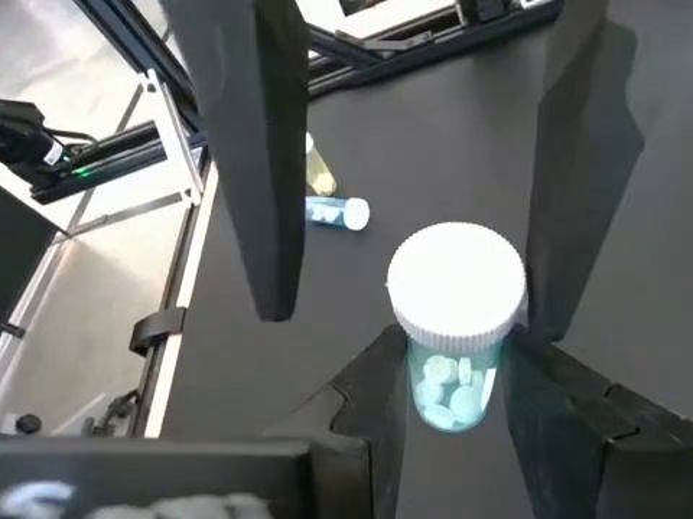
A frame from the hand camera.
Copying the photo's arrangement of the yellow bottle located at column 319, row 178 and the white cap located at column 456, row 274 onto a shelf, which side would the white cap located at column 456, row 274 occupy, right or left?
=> right
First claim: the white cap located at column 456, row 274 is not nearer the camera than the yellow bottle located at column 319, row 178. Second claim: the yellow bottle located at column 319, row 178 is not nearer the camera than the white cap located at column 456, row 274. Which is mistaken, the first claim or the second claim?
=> the first claim
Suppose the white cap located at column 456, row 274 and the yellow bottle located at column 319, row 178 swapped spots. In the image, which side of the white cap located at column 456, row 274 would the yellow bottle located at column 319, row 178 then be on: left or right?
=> right
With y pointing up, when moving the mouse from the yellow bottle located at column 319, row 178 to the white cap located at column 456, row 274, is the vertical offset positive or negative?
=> negative
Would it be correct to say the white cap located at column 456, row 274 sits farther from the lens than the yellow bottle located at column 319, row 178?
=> no
